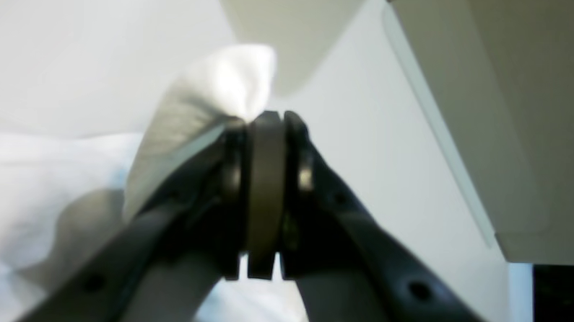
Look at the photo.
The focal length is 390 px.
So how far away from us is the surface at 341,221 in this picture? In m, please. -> 0.080 metres
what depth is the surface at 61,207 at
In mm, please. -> 215 millimetres
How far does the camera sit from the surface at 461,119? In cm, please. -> 74.0 centimetres
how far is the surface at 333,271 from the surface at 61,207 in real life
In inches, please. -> 7.5 inches
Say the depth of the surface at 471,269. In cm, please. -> 72.6 centimetres
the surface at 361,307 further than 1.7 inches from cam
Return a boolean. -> true
